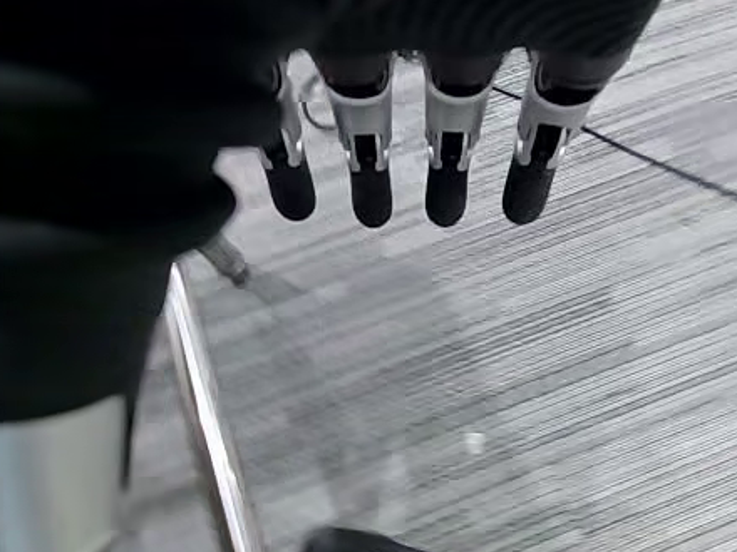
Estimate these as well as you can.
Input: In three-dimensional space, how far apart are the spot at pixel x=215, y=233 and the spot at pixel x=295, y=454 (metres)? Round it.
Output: About 0.56 metres
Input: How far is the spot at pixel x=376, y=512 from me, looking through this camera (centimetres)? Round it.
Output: About 57 centimetres
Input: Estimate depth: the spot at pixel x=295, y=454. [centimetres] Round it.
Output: About 60 centimetres
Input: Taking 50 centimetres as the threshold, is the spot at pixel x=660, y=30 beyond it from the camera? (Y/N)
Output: Y
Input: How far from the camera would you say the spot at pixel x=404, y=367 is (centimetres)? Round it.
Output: About 62 centimetres
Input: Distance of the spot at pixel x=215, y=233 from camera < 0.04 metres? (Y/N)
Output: N
